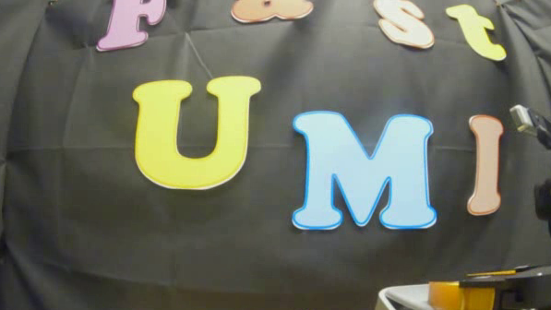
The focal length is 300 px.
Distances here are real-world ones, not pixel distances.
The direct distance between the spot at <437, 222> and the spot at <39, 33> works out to 168.1 cm.
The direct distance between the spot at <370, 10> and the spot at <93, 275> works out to 135.8 cm.
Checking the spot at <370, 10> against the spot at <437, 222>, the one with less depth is the spot at <437, 222>.
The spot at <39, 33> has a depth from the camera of 87.2 cm.
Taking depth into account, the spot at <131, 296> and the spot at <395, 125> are 94.7 cm apart.
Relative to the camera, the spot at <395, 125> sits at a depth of 80.4 cm.
